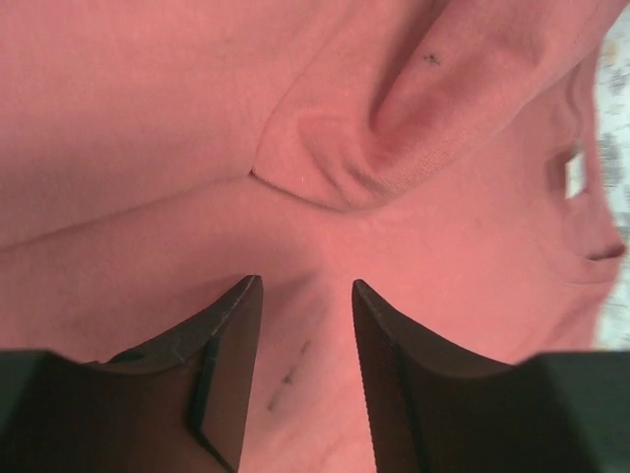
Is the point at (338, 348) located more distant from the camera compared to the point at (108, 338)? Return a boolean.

true

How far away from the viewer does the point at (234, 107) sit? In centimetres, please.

13.1 cm

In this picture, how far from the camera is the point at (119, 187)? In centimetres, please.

12.3 cm

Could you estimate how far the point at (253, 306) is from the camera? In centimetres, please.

12.5 cm

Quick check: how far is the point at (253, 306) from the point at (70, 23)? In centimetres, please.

9.9 cm

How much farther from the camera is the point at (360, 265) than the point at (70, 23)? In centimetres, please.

7.1 cm

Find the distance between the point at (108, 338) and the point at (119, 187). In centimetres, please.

5.2 cm

